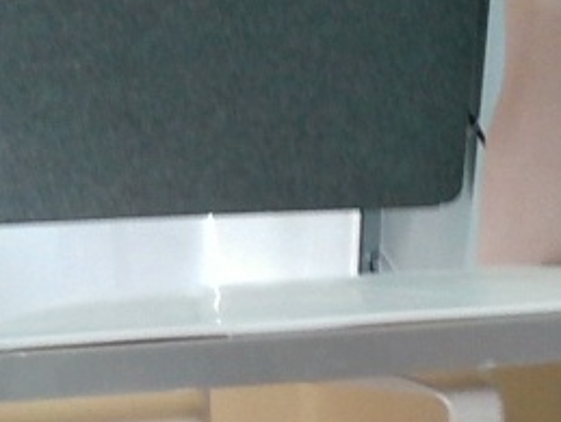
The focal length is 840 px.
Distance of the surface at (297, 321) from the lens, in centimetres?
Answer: roughly 17.7 centimetres
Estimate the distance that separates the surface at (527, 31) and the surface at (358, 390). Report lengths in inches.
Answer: roughly 14.7 inches
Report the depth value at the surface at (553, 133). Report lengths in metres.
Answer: roughly 0.514 metres
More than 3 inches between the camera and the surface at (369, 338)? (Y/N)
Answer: Y
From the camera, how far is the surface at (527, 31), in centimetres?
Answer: roughly 55.6 centimetres
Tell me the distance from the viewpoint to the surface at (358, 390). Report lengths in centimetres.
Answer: roughly 24.9 centimetres
